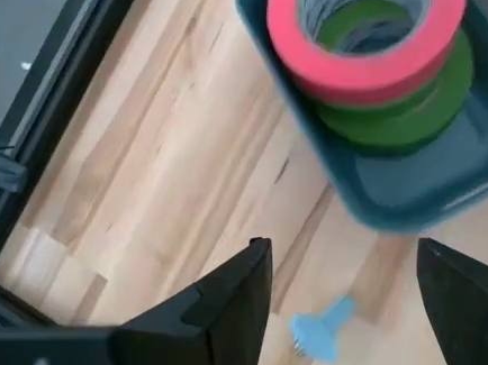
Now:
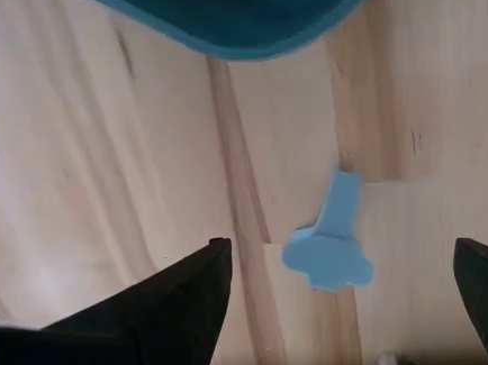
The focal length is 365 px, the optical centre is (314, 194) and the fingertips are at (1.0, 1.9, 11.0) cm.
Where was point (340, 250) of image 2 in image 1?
[326, 337]
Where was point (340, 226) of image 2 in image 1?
[332, 324]
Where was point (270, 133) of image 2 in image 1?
[323, 253]
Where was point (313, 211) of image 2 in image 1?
[313, 310]
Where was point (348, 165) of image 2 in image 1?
[353, 294]
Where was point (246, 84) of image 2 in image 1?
[329, 222]
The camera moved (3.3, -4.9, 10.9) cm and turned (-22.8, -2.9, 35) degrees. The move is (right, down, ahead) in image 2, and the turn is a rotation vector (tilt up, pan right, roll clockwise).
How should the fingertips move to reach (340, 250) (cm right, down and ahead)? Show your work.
In image 1: (326, 337)
Lens distortion: small
With the camera's turn undone = (326, 337) rotated by (22.8, 2.9, -35) degrees = (376, 158)
Parallax in y = 158 - 250 = -92 px
Pixels from centre = 158 - 194 = -36 px
Depth = (focal length * move down - pixels from centre * move ahead) / parallax = (365 * (-4.9) - (-36) * 10.9) / (-92) = (-1788.5 - (-392.4)) / (-92) = -1396.1 / (-92) = 15.2 cm
Right of the camera = (x - centre x) * depth / focal length = (340 - 314) * 15.2 / 365 = 1.1 cm
Down from the camera = (y - centre y) * depth / focal length = (250 - 194) * 15.2 / 365 = 2.3 cm
Offset = (right, down, depth) - fingertips = (1.1, 2.3, 15.2) - (1.0, 1.9, 11.0) = (0.1, 0.4, 4.2) cm
If I closed now, would that point be between the fingertips? no
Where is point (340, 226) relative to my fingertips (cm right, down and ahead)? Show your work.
In image 1: (332, 324)
Lens distortion: small
With the camera's turn undone = (332, 324) rotated by (22.8, 2.9, -35) degrees = (375, 145)
Parallax in y = 145 - 226 = -81 px
Pixels from centre = 145 - 194 = -49 px
Depth = (focal length * move down - pixels from centre * move ahead) / parallax = (365 * (-4.9) - (-49) * 10.9) / (-81) = (-1788.5 - (-534.1)) / (-81) = -1254.4 / (-81) = 15.5 cm
Right of the camera = (x - centre x) * depth / focal length = (340 - 314) * 15.5 / 365 = 1.1 cm
Down from the camera = (y - centre y) * depth / focal length = (226 - 194) * 15.5 / 365 = 1.4 cm
Offset = (right, down, depth) - fingertips = (1.1, 1.4, 15.5) - (1.0, 1.9, 11.0) = (0.1, -0.5, 4.5) cm
If I closed now, would that point be between the fingertips? no
